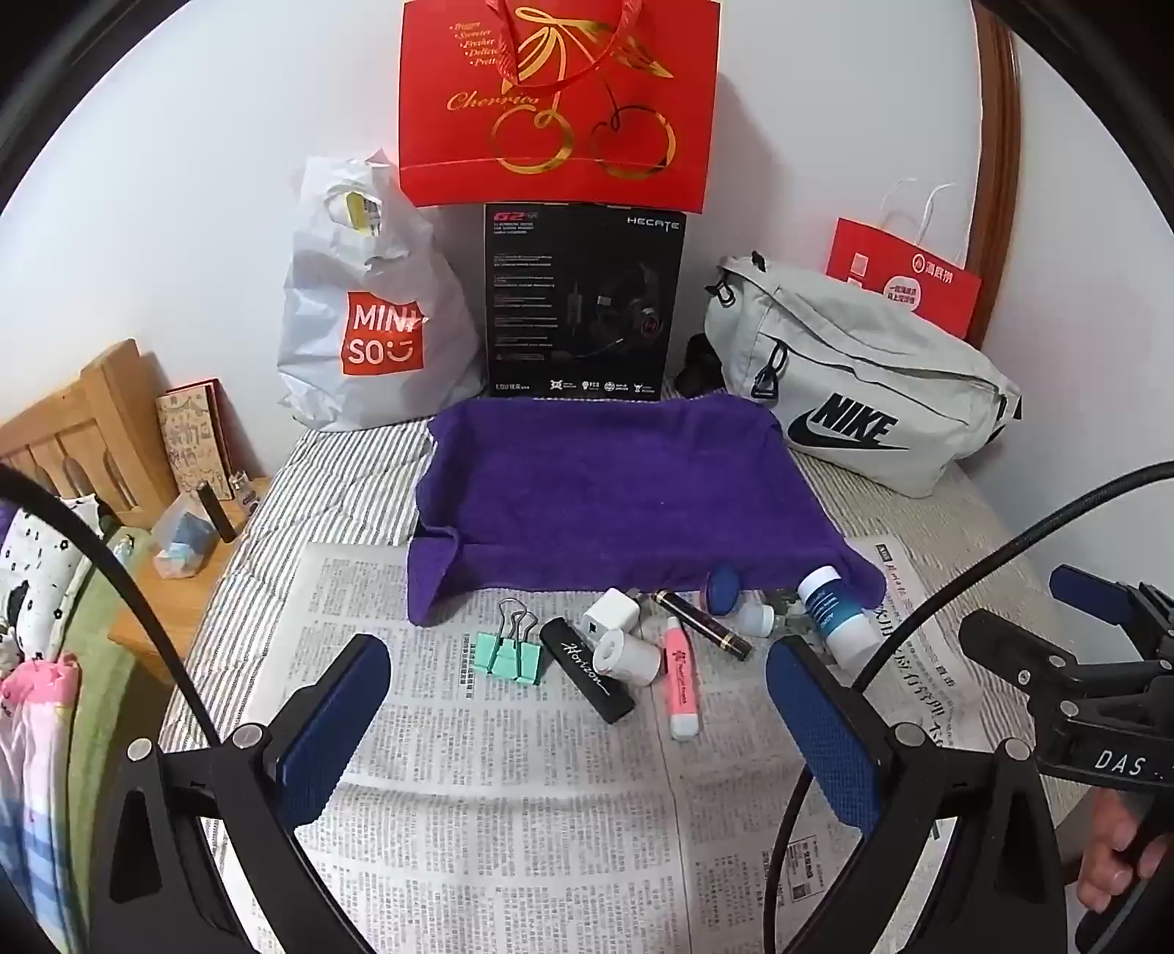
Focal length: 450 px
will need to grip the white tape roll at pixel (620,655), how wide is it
2.7 cm.
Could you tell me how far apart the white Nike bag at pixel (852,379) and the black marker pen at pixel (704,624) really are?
32.1 cm.
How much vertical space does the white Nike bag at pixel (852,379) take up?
19.0 cm.
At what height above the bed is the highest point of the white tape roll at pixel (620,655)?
3.3 cm.
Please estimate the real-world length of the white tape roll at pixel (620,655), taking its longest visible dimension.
4.1 cm.
